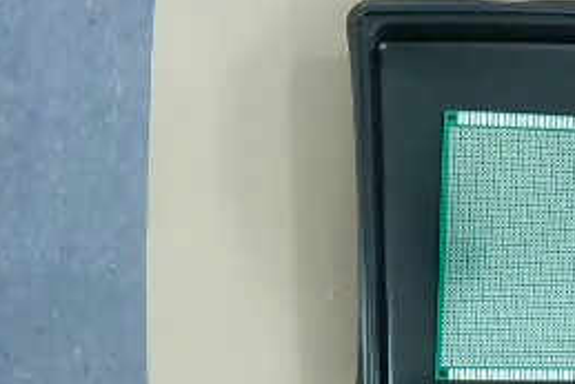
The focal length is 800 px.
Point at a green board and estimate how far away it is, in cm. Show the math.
Pixel: (529, 209)
Edge pixels: (524, 381), (534, 115)
Span in the image = √((534 − 524)² + (381 − 115)²) = 266 px
True span ≈ 11.9 cm
Distance = focal length × true span / span in the image = 800 × 11.9 / 266 = 35.8 cm
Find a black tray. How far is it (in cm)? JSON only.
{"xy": [427, 56], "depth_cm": 32.7}
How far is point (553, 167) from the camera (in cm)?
34.1
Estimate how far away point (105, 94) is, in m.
1.159
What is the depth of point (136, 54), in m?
1.147
